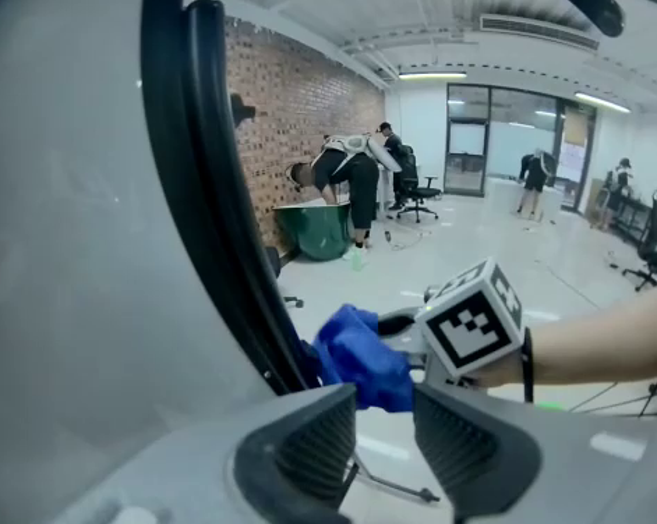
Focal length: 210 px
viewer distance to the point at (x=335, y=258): 212 centimeters
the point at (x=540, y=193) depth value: 249 centimeters
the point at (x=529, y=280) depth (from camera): 135 centimeters
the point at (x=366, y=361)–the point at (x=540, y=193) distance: 447 centimeters
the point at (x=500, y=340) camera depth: 11 centimeters
